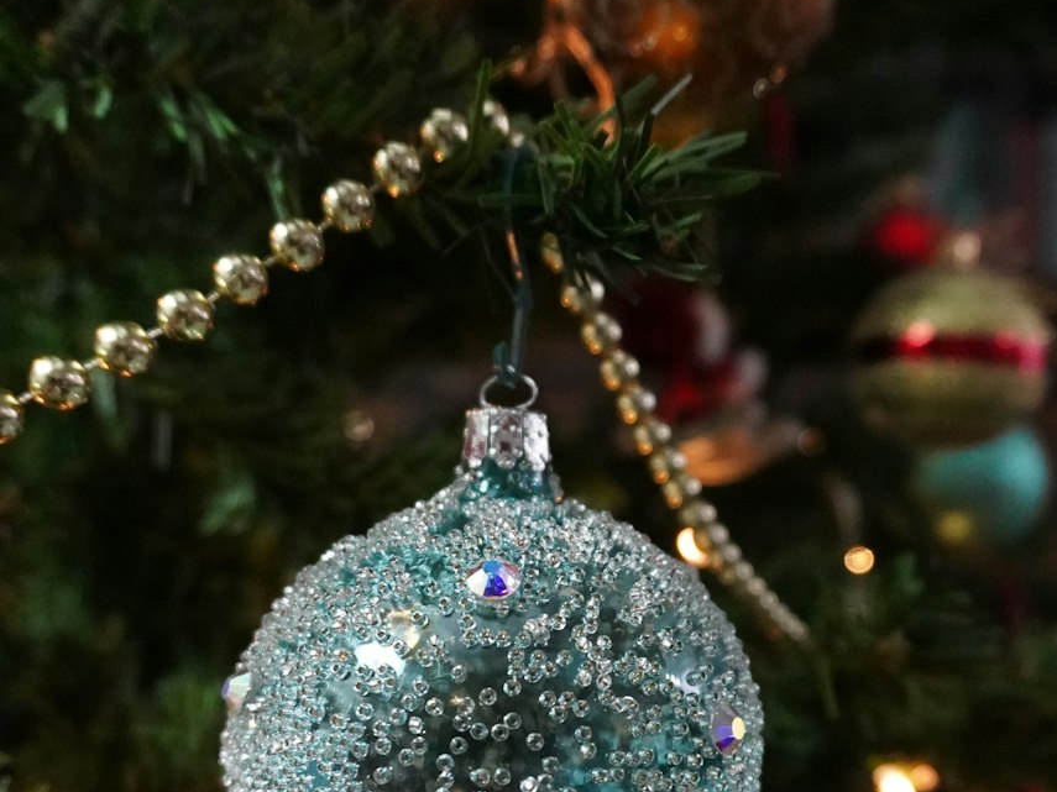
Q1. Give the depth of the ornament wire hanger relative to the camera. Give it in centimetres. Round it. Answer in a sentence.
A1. I'd estimate 28cm.

